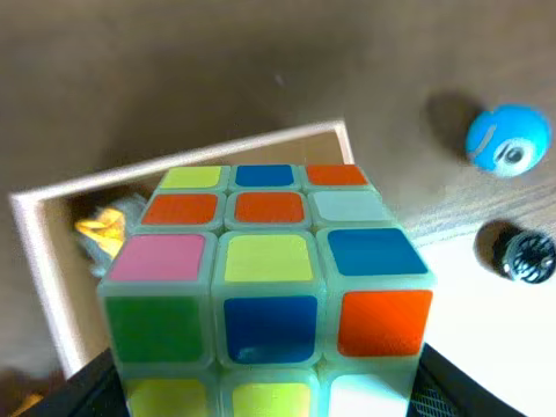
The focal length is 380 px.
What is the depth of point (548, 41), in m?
0.351
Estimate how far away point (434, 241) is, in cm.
34.6
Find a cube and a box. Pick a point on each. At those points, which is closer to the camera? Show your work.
Cube: pixel (266, 283), depth ~ 6.0 cm
Box: pixel (48, 207), depth ~ 21.2 cm
Compare the depths: 6.0 < 21.2
Closer to the camera: cube
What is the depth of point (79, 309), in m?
0.219
